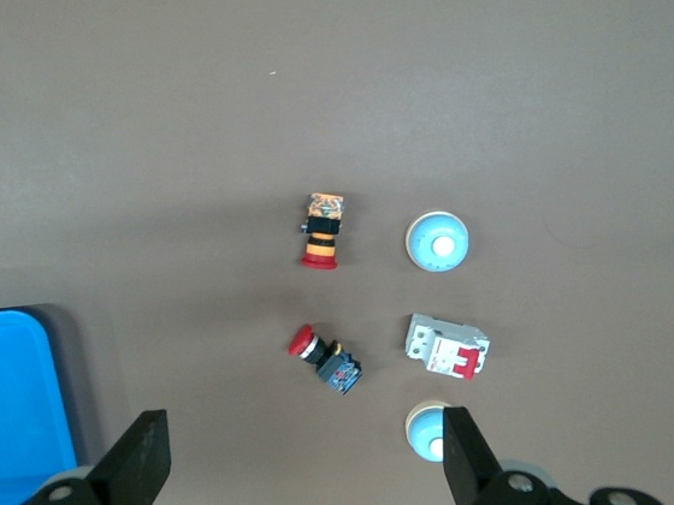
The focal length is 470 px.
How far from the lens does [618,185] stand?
0.479 metres

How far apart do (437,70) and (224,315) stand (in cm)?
34.6

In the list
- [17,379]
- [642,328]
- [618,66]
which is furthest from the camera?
[17,379]

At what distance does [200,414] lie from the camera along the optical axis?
1.786ft

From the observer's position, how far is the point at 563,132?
1.548 ft

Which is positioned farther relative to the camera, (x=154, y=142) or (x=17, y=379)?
(x=17, y=379)

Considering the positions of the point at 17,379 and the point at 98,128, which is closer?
the point at 98,128

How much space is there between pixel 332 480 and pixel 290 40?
1.625ft

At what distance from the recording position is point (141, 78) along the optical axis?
1.568 ft

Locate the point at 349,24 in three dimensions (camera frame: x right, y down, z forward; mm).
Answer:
(13, -228, 461)

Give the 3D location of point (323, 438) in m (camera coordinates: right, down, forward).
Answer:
(-0.016, 0.217, 0.545)

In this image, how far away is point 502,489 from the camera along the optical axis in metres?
0.103

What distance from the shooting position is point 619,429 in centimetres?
52.9

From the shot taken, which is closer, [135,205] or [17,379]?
[135,205]

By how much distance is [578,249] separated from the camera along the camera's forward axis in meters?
0.493

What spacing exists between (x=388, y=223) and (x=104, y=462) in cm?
40.5

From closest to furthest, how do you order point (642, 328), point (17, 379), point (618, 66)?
point (618, 66) < point (642, 328) < point (17, 379)

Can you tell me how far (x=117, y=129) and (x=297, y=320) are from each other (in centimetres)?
28.2

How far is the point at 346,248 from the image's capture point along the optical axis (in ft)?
1.650

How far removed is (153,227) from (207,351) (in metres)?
0.151

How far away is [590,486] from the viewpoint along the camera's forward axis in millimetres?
543

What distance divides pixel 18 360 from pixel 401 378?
443mm

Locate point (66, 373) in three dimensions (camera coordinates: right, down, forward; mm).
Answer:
(-316, 141, 540)
